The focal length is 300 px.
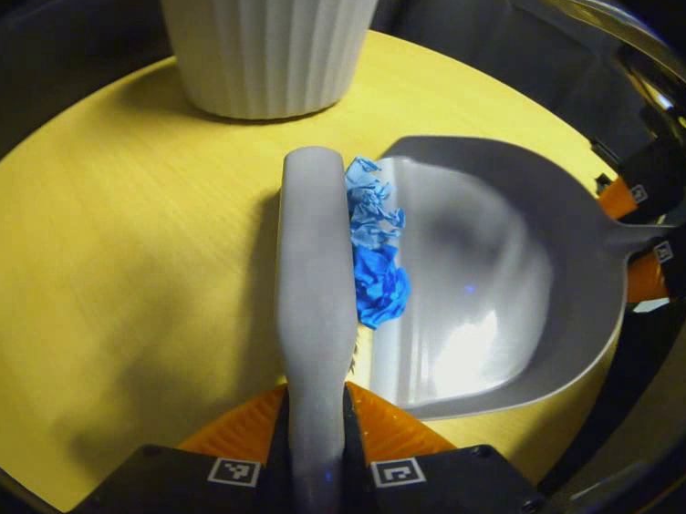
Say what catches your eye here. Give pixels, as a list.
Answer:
- bristles (353, 357)

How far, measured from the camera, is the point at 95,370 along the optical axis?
11.6 cm

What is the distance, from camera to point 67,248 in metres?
0.141

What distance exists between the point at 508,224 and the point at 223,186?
0.213m

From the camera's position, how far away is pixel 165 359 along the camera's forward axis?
0.433 ft

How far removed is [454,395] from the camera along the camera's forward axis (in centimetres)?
15.0

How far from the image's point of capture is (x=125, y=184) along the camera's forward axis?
0.562 feet

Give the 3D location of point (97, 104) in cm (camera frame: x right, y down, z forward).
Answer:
(-29.2, -21.5, 20.9)

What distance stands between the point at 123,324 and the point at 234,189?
0.125 meters

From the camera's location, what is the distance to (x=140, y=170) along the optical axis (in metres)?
0.179

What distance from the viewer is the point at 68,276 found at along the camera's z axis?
0.133 metres

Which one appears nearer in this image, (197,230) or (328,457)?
(328,457)

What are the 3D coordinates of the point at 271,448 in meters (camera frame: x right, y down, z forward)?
(-0.021, 0.071, 0.074)

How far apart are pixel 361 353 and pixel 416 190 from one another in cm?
13.4

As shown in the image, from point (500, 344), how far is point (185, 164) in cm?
26.8

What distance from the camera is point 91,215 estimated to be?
0.508ft

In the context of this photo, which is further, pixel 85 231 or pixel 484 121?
pixel 484 121

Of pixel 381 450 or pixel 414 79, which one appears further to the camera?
pixel 414 79
